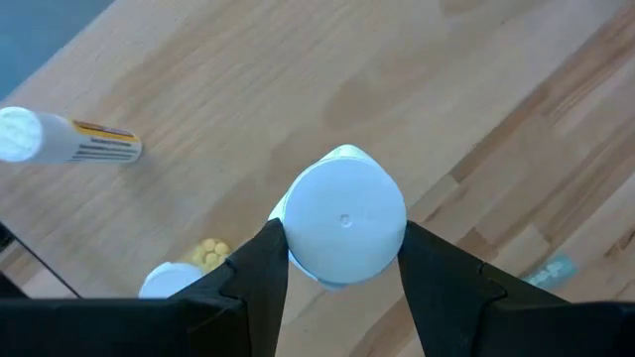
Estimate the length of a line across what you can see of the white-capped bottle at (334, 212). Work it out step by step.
Physical size ≈ 4.0 cm
Opposite edges: (298, 176), (387, 265)
Size in pixels = √((387 − 298)² + (265 − 176)²) = 126 px
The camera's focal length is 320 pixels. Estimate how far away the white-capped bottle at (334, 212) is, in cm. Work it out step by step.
Depth = focal length × physical size ÷ size in pixels = 320 × 4.0 ÷ 126 = 10.2 cm
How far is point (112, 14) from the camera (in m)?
0.17
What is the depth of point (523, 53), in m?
0.18
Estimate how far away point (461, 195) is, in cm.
34.3
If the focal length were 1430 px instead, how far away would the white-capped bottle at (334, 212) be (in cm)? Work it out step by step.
Depth = focal length × physical size ÷ size in pixels = 1430 × 4.0 ÷ 126 = 45.4 cm
